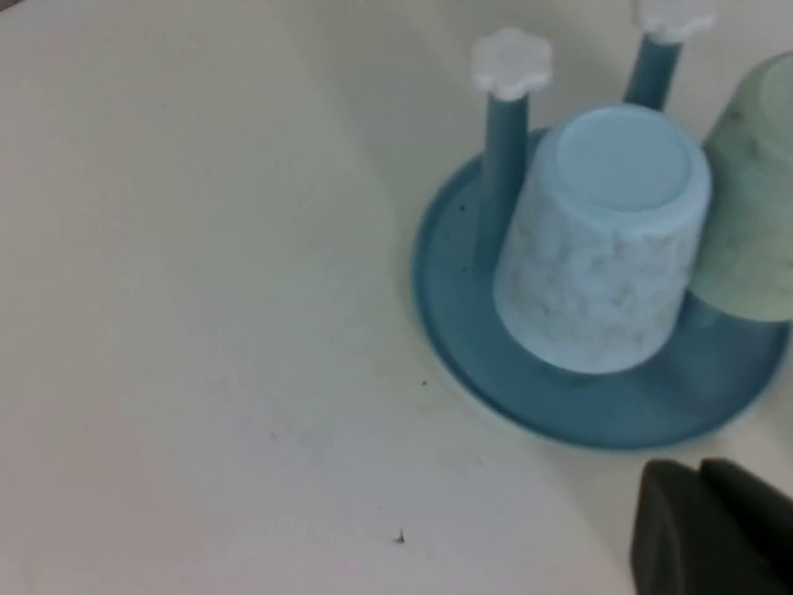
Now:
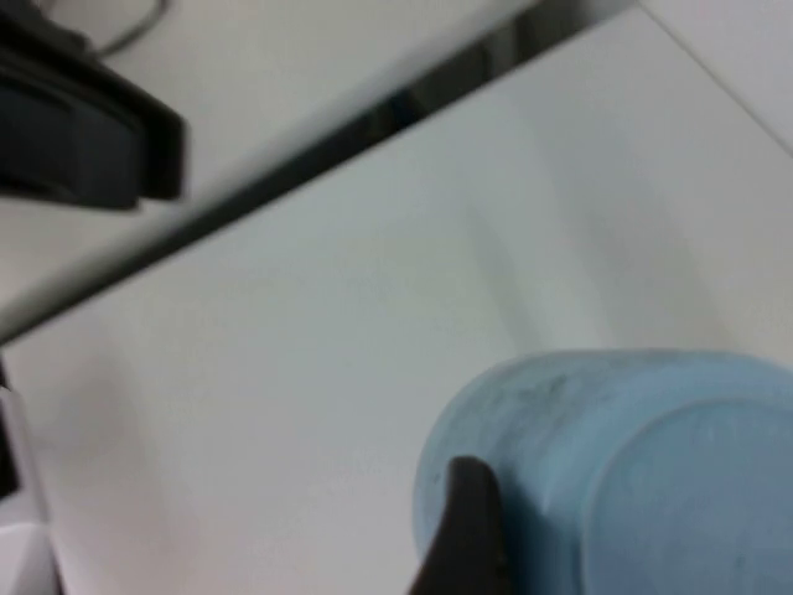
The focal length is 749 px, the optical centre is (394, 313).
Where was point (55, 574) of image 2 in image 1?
out of view
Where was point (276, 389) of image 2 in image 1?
[98, 151]
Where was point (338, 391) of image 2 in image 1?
[174, 143]
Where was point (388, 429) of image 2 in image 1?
[236, 171]
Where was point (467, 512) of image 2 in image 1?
on the gripper
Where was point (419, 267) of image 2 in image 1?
[255, 17]
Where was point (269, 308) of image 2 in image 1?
[82, 75]
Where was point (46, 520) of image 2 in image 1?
out of view
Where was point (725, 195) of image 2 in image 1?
out of view
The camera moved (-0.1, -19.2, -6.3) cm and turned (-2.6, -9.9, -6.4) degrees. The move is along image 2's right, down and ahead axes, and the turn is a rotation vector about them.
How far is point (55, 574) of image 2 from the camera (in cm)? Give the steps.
Same point in image 1: out of view, so can't triangulate
Estimated depth ≈ 51.8 cm
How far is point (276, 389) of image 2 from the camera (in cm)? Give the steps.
Same point in image 1: (98, 151)
Lens distortion: small
Corrected for the turn = (98, 151) rotated by (2.6, 9.9, 6.4) degrees = (257, 100)
Parallax in y = 100 - 389 = -289 px
Pixels from centre = 100 - 313 = -213 px
Depth = (focal length · move down - pixels from centre · move ahead) / parallax = (749 · (-19.2) - (-213) · (-6.3)) / (-289) = (-14380.8 - 1341.9) / (-289) = -15722.7 / (-289) = 54.4 cm
